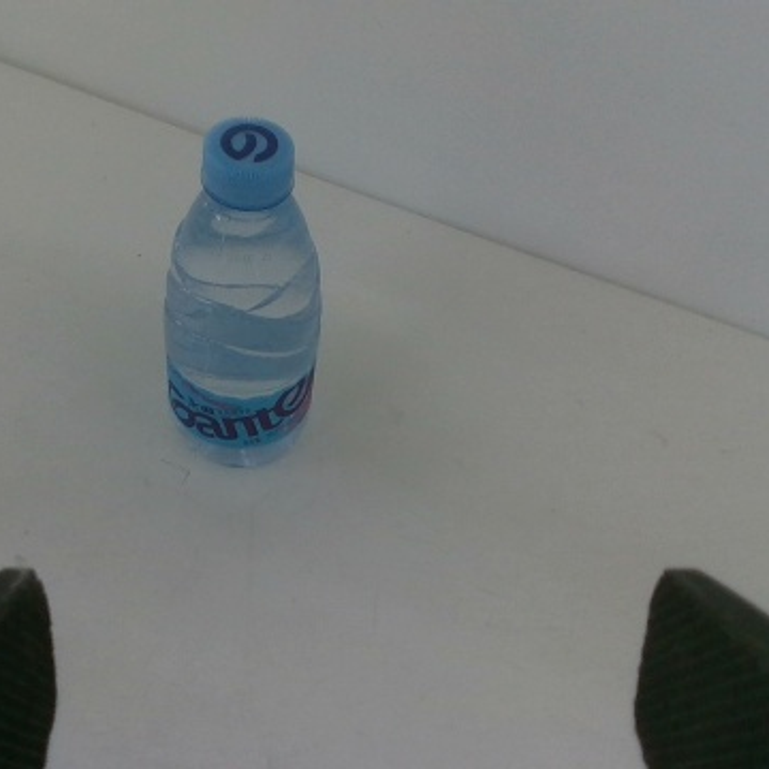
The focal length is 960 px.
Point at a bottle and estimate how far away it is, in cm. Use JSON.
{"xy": [246, 302], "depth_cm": 36.2}
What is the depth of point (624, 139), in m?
0.474
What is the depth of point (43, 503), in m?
0.423
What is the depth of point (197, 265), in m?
0.358
